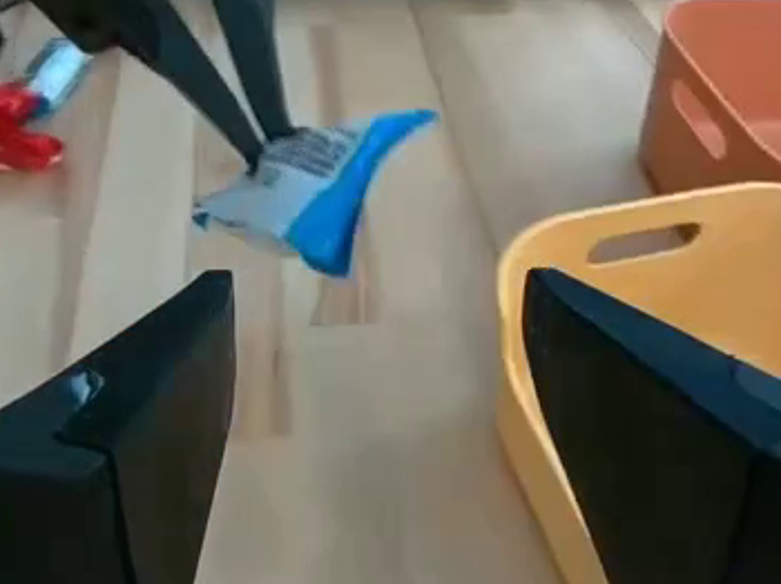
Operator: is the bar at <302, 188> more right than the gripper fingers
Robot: No
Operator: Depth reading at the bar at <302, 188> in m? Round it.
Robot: 0.13
